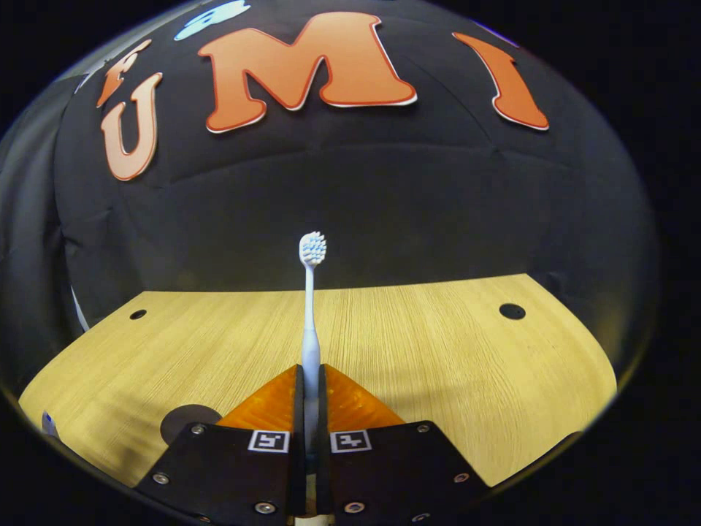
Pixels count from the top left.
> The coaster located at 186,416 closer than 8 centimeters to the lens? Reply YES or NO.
NO
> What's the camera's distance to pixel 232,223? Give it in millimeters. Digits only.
391
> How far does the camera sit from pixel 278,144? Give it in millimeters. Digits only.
311
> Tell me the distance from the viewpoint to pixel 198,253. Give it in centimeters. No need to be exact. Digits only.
43
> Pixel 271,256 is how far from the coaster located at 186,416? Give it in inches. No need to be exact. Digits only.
14
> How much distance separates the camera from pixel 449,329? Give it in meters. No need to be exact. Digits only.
0.32
